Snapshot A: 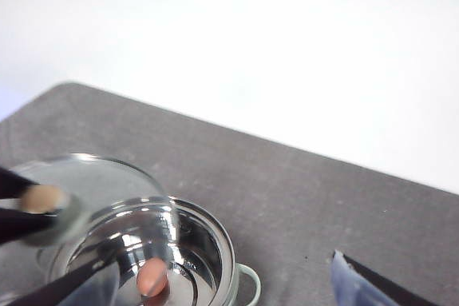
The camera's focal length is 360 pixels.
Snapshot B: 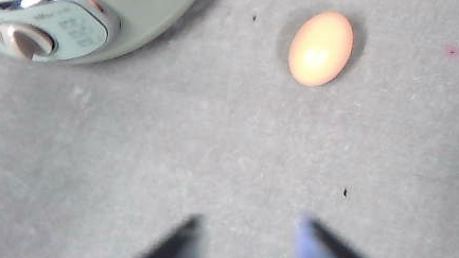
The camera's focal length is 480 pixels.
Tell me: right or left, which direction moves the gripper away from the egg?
Left
